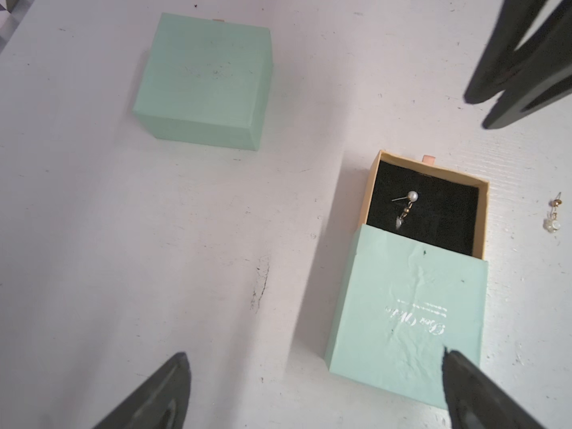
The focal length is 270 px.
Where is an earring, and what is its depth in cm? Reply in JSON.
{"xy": [552, 225], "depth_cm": 22.6}
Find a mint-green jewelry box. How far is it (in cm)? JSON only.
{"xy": [202, 95], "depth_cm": 20.4}
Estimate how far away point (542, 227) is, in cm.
22.9
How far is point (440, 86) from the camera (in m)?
0.26
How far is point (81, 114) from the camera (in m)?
0.24
